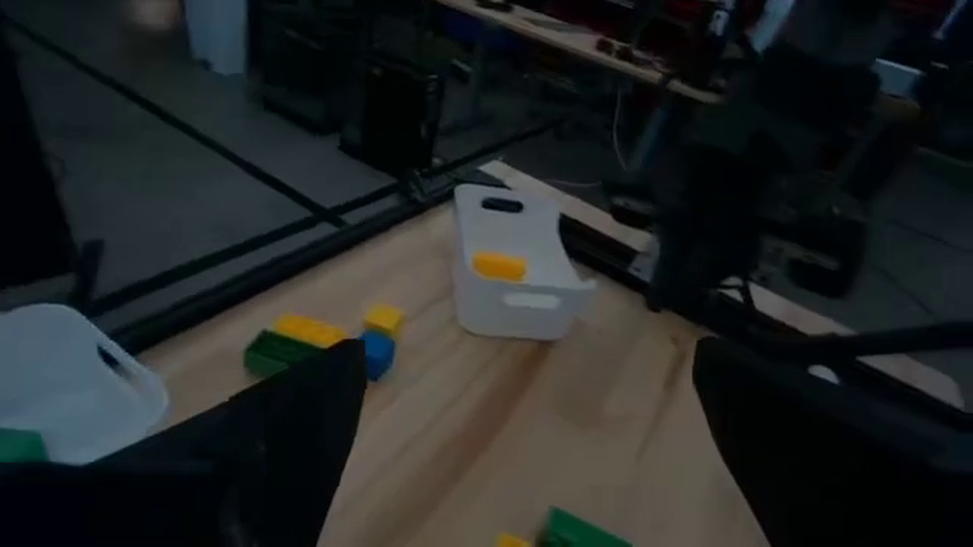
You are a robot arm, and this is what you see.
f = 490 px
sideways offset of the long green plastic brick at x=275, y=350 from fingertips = 8 in left
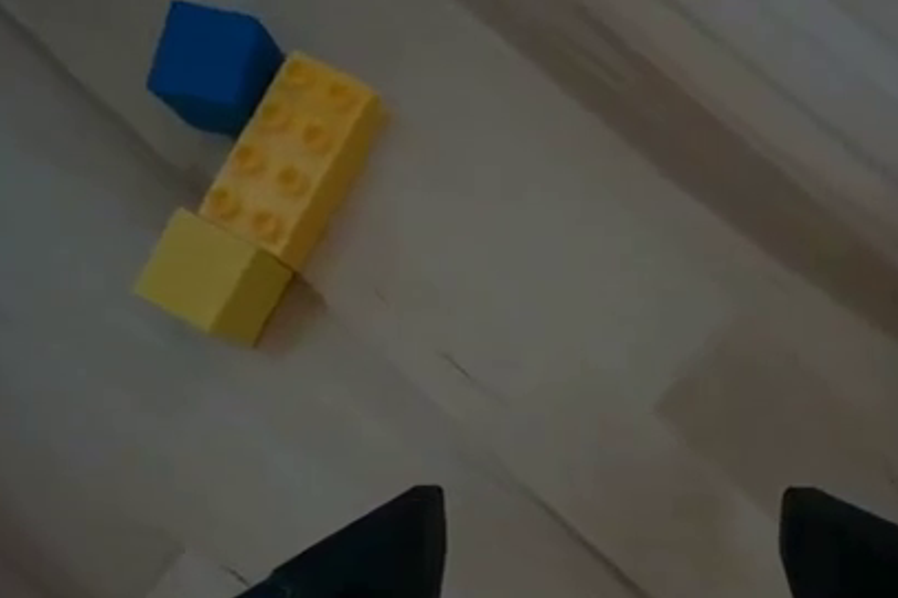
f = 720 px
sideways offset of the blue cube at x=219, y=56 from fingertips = 5 in left
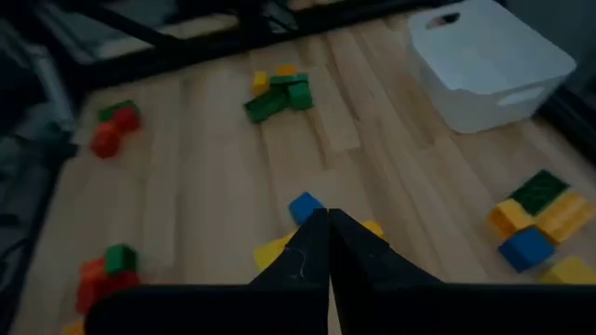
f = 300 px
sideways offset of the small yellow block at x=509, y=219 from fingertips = 8 in right
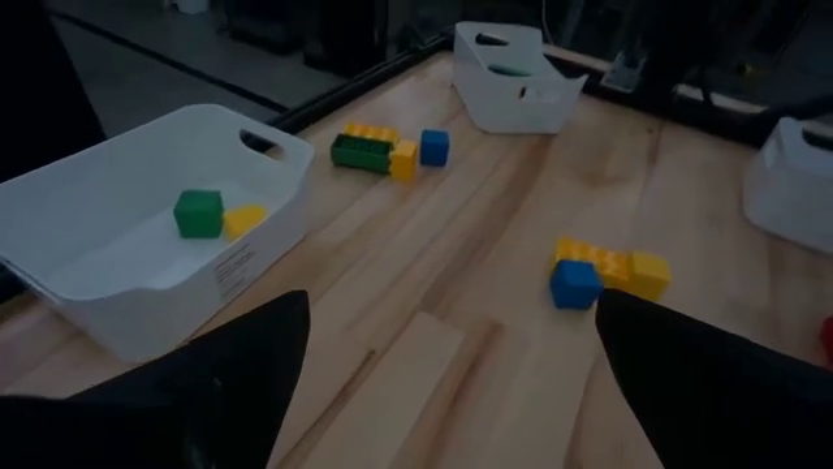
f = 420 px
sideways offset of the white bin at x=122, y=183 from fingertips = 10 in left
